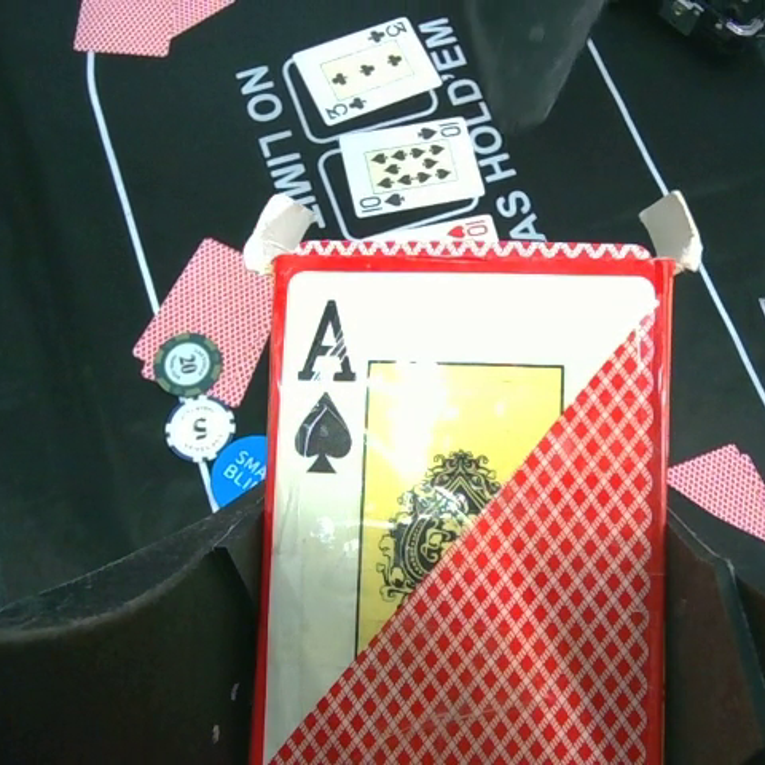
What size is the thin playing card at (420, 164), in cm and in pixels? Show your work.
Physical span ≈ 8.8 cm
Opposite edges: (347, 177), (474, 155)
Span in pixels = √((474 - 347)² + (177 - 155)²) = 129 px
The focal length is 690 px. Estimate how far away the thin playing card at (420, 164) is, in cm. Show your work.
Depth = focal length × physical span / span in pixels = 690 × 8.8 / 129 = 47.1 cm
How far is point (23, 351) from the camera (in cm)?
41.2
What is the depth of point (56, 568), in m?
0.383
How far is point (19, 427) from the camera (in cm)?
40.0
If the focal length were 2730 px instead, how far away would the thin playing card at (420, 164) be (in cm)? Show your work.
Depth = focal length × physical span / span in pixels = 2730 × 8.8 / 129 = 186.2 cm
